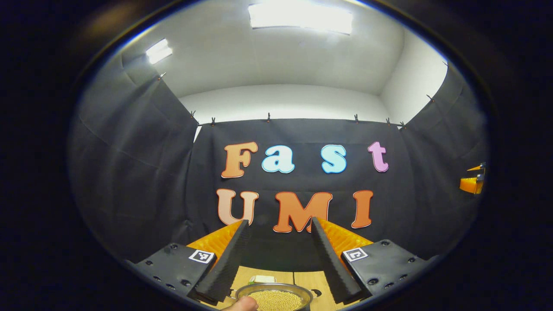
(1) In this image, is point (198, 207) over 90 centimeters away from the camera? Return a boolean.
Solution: false
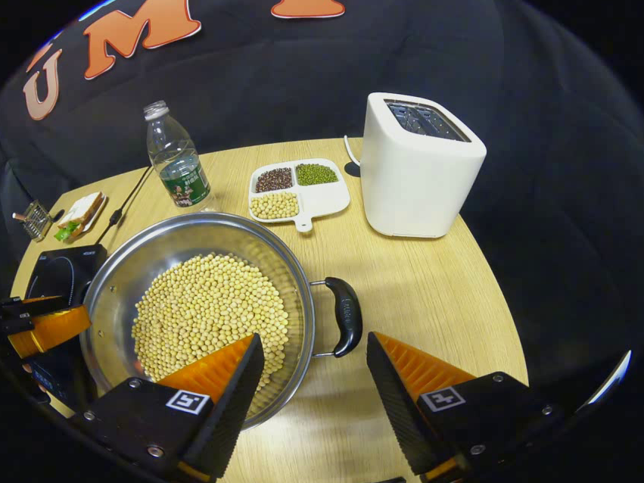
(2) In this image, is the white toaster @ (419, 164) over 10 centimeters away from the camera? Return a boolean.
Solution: true
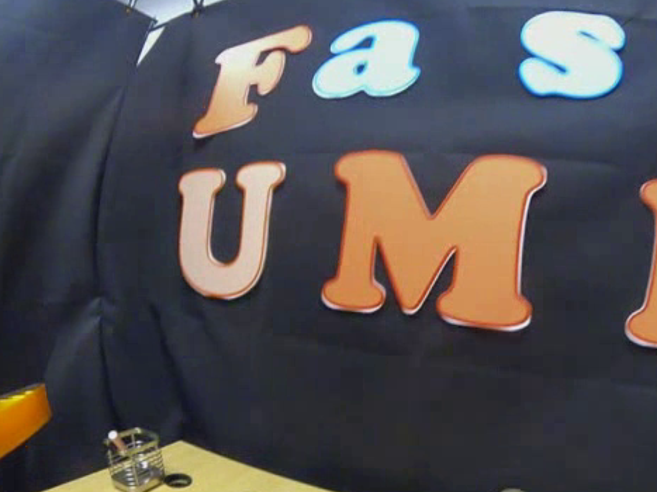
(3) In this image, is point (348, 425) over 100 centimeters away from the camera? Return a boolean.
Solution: false
